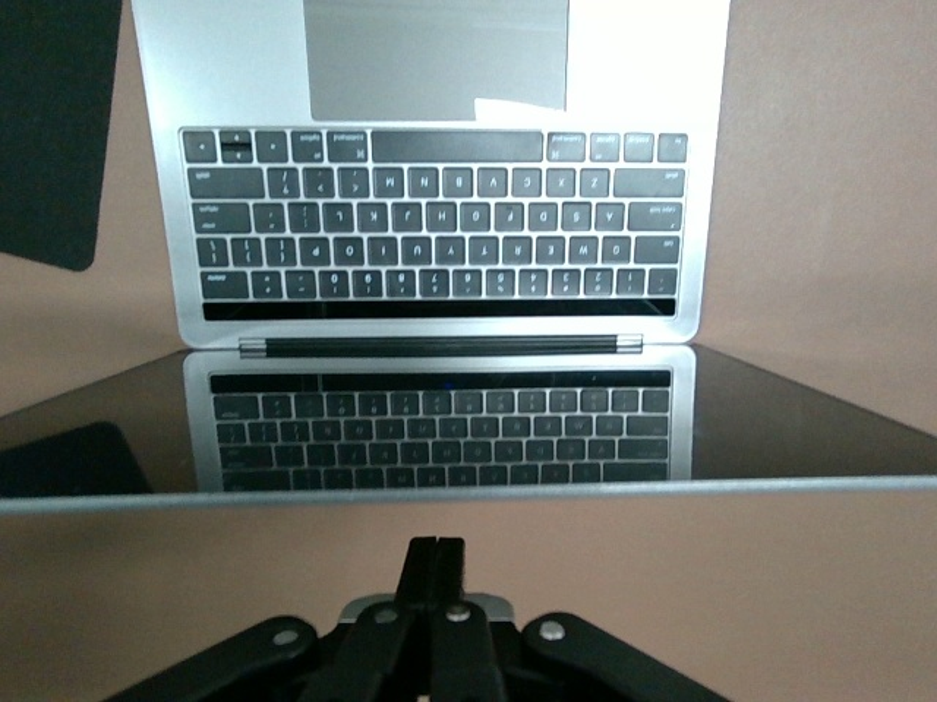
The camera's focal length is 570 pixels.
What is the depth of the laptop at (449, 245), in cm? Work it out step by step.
Real size ≈ 30.2 cm
Edges: (169, 245), (704, 245)
Size in pixels = 704 - 169 = 535 px
Depth = focal length × real size / size in pixels = 570 × 30.2 / 535 = 32.2 cm
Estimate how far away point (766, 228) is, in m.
0.330
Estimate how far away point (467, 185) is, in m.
0.310
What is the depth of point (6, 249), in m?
0.313
